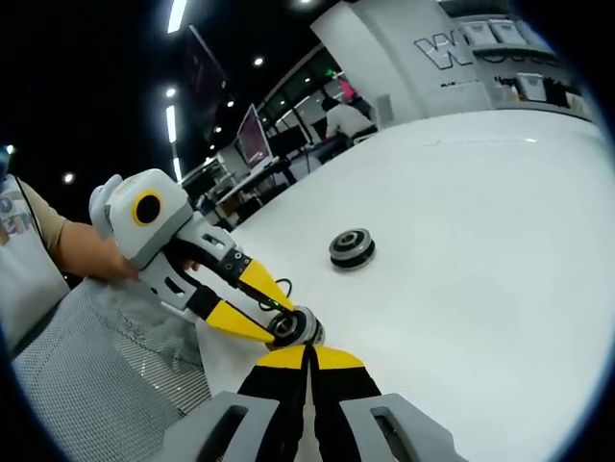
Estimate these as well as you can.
closer to viewer the spot at pixel (444,366) vs the spot at pixel (482,254) = spot at pixel (444,366)
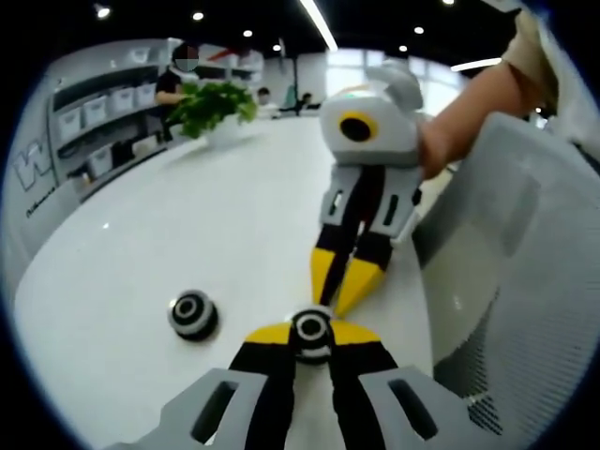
closer to viewer the spot at pixel (367,158) vs the spot at pixel (308,124) = spot at pixel (367,158)
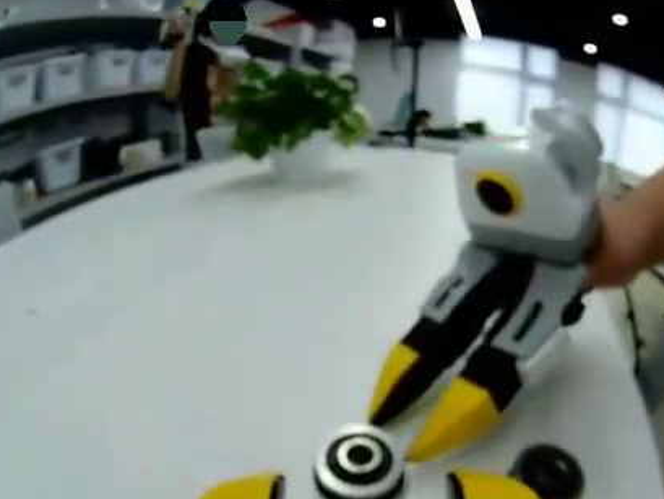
closer to viewer the spot at pixel (177,412) vs the spot at pixel (132,304) = spot at pixel (177,412)
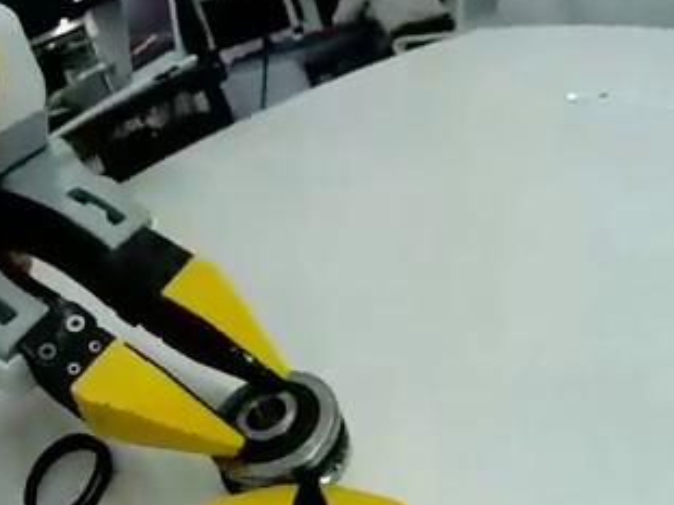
closer to viewer the spot at pixel (350,317) vs the spot at pixel (618,339) = spot at pixel (618,339)
